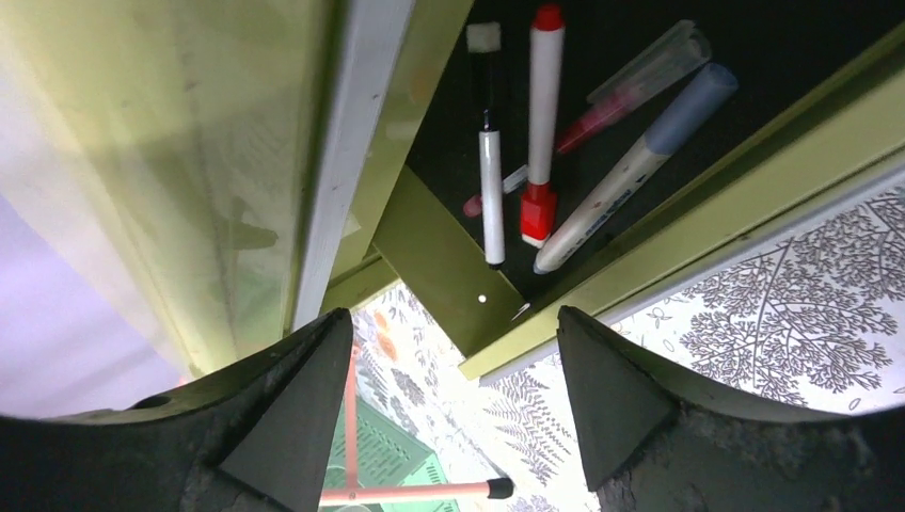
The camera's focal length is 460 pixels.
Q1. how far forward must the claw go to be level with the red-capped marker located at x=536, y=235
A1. Roughly 70 mm.

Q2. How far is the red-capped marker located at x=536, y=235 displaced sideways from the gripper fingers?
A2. Right 39 mm.

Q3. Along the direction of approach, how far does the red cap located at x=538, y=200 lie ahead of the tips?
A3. Roughly 71 mm.

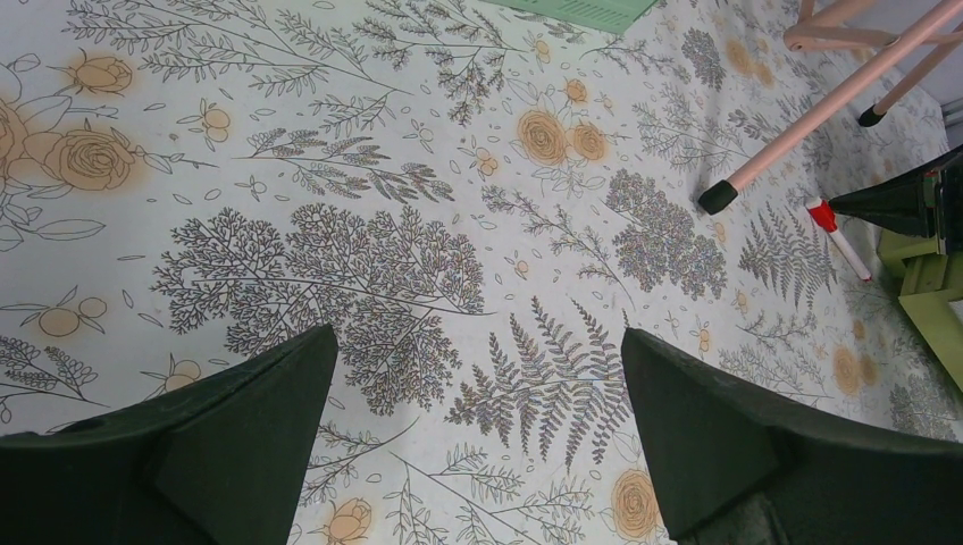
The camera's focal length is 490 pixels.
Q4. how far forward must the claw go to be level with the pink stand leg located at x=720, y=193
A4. Roughly 210 mm.

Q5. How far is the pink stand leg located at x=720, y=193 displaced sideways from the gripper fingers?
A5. Right 185 mm.

